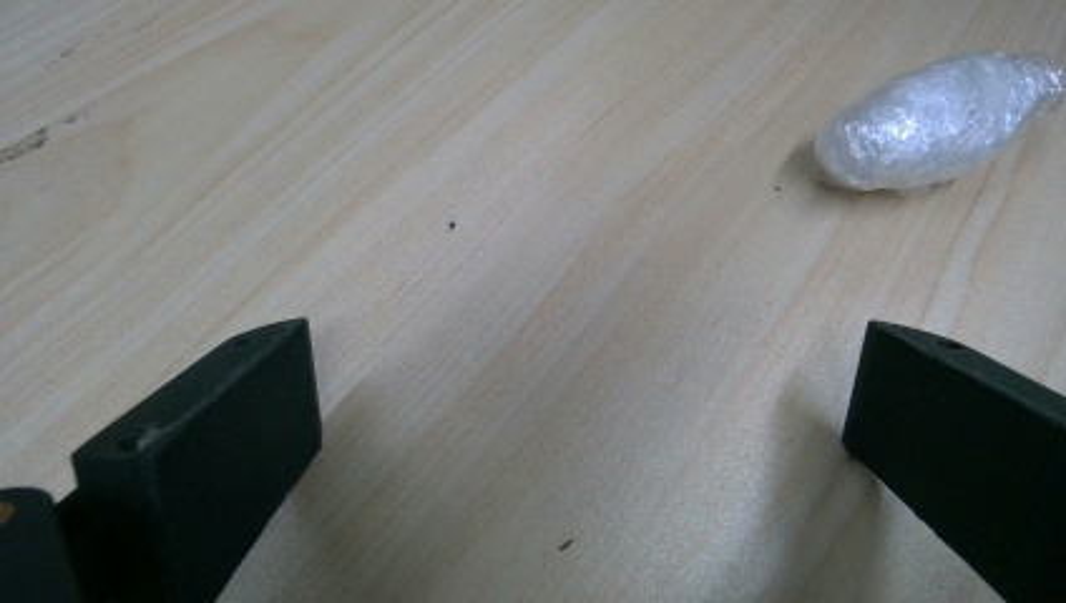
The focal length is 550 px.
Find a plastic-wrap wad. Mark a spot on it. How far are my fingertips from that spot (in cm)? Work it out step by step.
Where the fingertips would meet: pixel (579, 338), depth ~ 11.4 cm
Plastic-wrap wad: pixel (931, 126), depth ~ 10.9 cm
Ahead = object depth - fingertip depth = 10.9 - 11.4 = -0.5 cm
Right of the fingertips ~ 7.1 cm
Down from the fingertips ~ -4.3 cm
Total distance = sqrt(ahead**2 + right**2 + down**2) = sqrt((-0.5)**2 + 7.1**2 + (-4.3)**2) = 8.3 cm
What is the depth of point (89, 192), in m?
0.123
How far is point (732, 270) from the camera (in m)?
0.113
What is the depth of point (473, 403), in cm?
10.1
